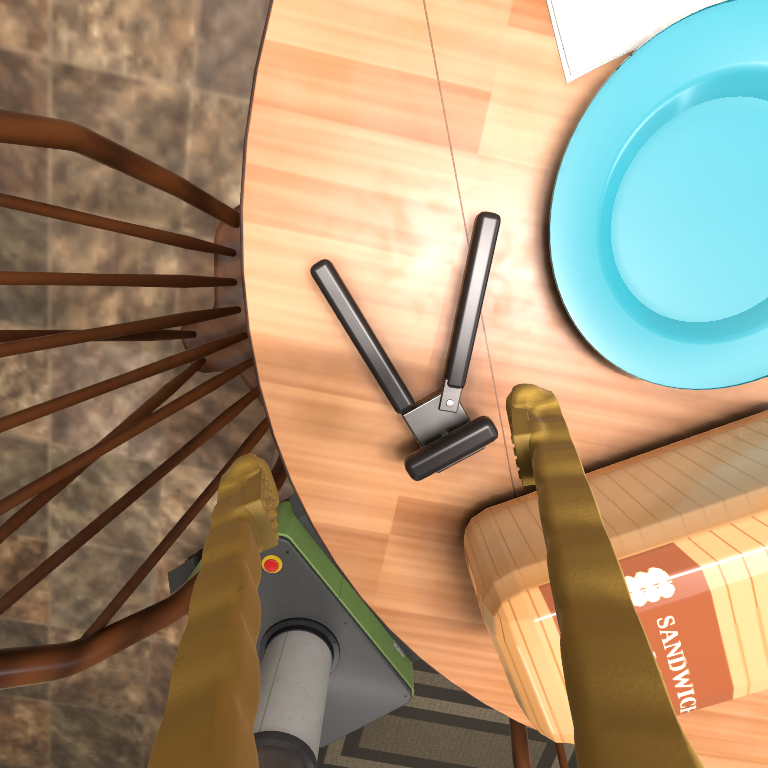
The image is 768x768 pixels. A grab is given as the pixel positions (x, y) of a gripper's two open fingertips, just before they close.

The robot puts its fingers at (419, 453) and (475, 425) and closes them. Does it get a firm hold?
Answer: No

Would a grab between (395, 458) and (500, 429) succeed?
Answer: Yes

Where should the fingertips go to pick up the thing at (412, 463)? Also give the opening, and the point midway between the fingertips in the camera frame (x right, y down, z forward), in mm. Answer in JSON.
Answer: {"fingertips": [[395, 460], [499, 418]], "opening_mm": 82, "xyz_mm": [47, 41, 309]}

